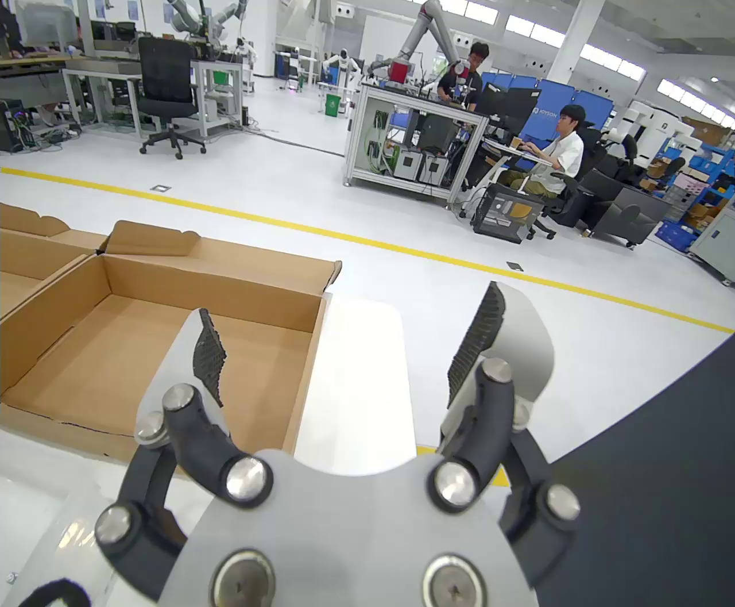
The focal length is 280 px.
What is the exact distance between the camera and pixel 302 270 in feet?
1.914

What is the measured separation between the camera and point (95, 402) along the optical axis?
281 millimetres

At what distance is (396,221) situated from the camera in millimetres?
2526

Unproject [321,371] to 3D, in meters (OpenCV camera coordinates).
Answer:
(-0.040, 0.098, 0.362)

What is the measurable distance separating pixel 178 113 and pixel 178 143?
1.546ft

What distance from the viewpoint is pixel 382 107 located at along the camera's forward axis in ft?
8.526

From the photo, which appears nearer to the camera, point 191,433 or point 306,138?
point 191,433

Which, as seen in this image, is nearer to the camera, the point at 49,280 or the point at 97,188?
the point at 49,280

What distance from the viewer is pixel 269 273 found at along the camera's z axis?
560mm

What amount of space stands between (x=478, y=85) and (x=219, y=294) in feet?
12.636

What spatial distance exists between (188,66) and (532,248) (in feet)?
12.769

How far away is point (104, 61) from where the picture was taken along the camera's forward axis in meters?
2.652

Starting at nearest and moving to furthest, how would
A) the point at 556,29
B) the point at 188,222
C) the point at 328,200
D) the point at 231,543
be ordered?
the point at 231,543
the point at 188,222
the point at 328,200
the point at 556,29

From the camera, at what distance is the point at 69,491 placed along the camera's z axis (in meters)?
0.221

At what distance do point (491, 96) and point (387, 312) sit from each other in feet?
10.580

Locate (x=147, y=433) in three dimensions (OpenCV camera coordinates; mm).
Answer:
(-56, 37, 74)

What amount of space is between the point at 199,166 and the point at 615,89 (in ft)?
25.400

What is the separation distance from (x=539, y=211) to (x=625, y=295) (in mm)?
1097

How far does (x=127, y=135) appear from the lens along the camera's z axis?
2991mm

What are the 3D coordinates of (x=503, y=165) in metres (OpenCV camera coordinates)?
(1.583, -1.363, 2.741)

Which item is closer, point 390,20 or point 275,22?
point 390,20

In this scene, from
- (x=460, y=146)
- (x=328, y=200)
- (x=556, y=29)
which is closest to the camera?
(x=328, y=200)

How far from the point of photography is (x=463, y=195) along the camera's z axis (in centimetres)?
311.7
